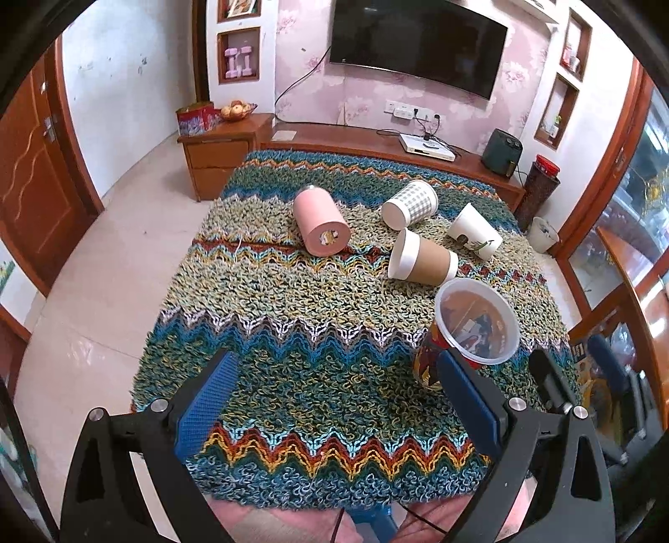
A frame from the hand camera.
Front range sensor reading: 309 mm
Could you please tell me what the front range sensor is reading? The front range sensor reads 309 mm.
Estimate how far from the lens the cloth-covered table seen at (292, 326) is. Give it in centimetres. Answer in JSON. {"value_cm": 30.4}
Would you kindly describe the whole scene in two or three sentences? A multicoloured, textured cloth covers a large surface in the middle of a room, with three cups lying on their sides, a pink cylindrical container and an open tub on it. Behind it, a dark television hangs on a pink floral wall above a long brown cabinet, with small shelves set into the walls on both sides. Black gripper arms with blue pads reach in from the bottom, and there are wooden door frames on the left and right.
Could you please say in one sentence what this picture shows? A wide-angle view of a living room shows several cups, a pink cylindrical container and a clear-topped tub on a surface covered with a colourful woven cloth, with black and blue gripper parts in the foreground.
